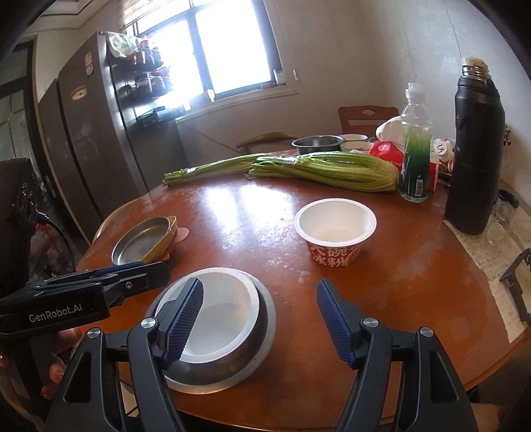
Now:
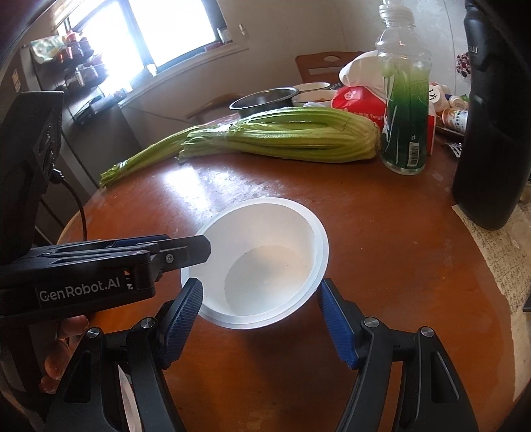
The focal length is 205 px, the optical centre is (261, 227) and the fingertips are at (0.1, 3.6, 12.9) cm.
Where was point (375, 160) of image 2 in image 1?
[394, 191]
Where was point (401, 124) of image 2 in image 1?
[411, 167]
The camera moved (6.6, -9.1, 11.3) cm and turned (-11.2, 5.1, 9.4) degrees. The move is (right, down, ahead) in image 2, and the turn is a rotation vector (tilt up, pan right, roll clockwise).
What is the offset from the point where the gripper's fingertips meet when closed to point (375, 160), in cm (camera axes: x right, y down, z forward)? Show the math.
In image 1: (394, 191)
Lens distortion: large, but it mostly cancels out here
Corrected for the turn = (394, 191) rotated by (11.2, -5.1, -9.4) degrees = (366, 130)
Disparity in y = 130 - 160 = -30 px
Pixels from centre = 130 - 227 = -97 px
Depth = (focal length * move down - pixels from centre * move ahead) / disparity = (205 * (-9.1) - (-97) * 11.3) / (-30) = (-1865.5 - (-1096.1)) / (-30) = -769.4 / (-30) = 25.6 cm
Right of the camera ~ 16.6 cm
Down from the camera ~ -9.9 cm
Offset = (right, down, depth) - fingertips = (16.6, -9.9, 25.6) - (0.1, 3.6, 12.9) = (16.5, -13.5, 12.7) cm
Is that point where the fingertips would close? no
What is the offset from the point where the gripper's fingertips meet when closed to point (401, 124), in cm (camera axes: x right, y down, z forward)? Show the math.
In image 1: (411, 167)
Lens distortion: too large to triangulate
Depth by eye ~ 17.6 cm
Right of the camera ~ 16.3 cm
Down from the camera ~ -12.1 cm
Offset = (right, down, depth) - fingertips = (16.3, -12.1, 17.6) - (0.1, 3.6, 12.9) = (16.2, -15.7, 4.7) cm
Is that point where the fingertips would close? no
